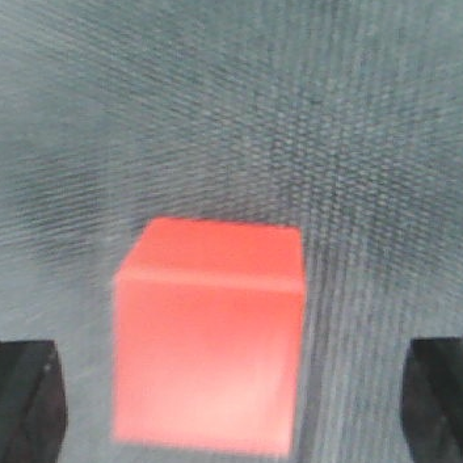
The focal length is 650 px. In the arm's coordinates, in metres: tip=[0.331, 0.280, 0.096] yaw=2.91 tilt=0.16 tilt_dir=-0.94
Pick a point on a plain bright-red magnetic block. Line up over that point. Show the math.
Plain bright-red magnetic block: at (209, 293)
Where the gripper would land: (225, 368)
Gap right in the image ≈ -0.003 m
Gap up in the image ≈ 0.017 m
Image right, in the arm's axes = (cos(yaw), sin(yaw)) = (cos(2.91), sin(2.91)) = (-0.973, 0.230)
Image up, in the arm's axes = (-sin(yaw), cos(yaw)) = (-0.230, -0.973)
Move = gap right * image right + gap up * image up = -0.003 * (-0.973, 0.230) + 0.017 * (-0.230, -0.973) = (-0.001, -0.017) m
New position = tip + move = (0.331, 0.280) + (-0.001, -0.017) = (0.330, 0.263) m
Distance to move = sqrt((-0.001)^2 + (-0.017)^2) = 0.017 m
Lined up before moving (within 0.02 m)? 0.017 < 0.02, so yes
